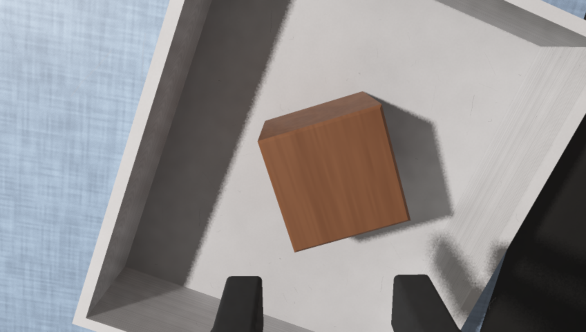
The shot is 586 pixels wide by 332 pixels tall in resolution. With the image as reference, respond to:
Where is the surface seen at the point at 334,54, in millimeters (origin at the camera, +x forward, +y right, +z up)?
(230, 22, 58)

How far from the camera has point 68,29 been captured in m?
0.230

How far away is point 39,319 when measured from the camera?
27.6cm

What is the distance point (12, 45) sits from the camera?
0.761 ft

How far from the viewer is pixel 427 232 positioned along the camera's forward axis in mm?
257

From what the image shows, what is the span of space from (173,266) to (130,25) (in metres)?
0.138

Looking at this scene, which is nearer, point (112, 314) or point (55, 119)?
point (112, 314)

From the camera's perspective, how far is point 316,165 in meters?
0.189

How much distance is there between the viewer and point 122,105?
0.789ft

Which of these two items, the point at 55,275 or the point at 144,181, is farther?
the point at 55,275

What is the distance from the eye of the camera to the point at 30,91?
0.238 meters

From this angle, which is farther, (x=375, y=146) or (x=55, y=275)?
(x=55, y=275)

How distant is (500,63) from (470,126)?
36 millimetres

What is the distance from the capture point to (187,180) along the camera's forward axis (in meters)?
0.249

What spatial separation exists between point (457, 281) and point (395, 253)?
0.147 feet

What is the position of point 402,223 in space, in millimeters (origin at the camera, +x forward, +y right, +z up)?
(256, 64, -34)

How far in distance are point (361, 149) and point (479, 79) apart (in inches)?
3.65
